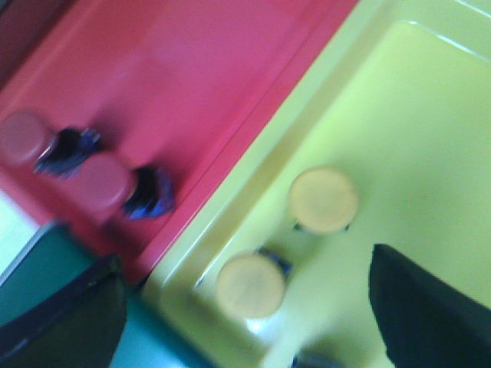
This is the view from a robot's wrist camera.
Tell me if the yellow button at [323, 197] would slide into a 5.5 centimetres opening without touching the sides.

yes

Report the point-to-point distance between the yellow button at [323, 197] and the red tray at [179, 80]. Roughly is fine.

18 centimetres

Of the yellow button at [323, 197] and the yellow tray at [389, 109], which is a longer way from the camera?

the yellow tray

